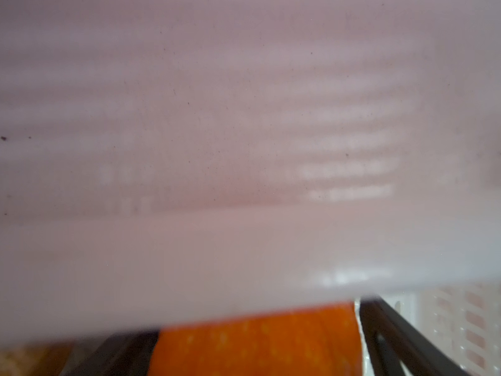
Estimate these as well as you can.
**my fingertips and the pumpkin located at column 209, row 351: how far apart? Reply in plain English.**
The pumpkin located at column 209, row 351 is 1.6 inches away.

